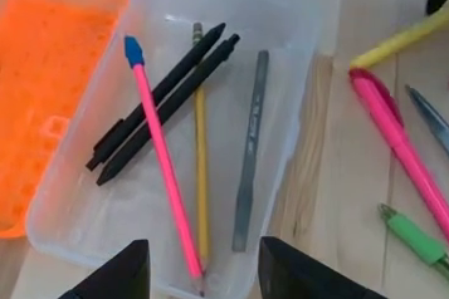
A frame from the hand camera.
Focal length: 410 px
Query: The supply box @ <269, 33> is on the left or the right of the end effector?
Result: Right, I think.
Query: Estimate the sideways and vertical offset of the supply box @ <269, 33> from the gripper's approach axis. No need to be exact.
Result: It's 0.06 m to the right and 0.06 m up.
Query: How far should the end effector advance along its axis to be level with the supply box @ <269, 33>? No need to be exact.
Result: 0.23 m from the fingertips.
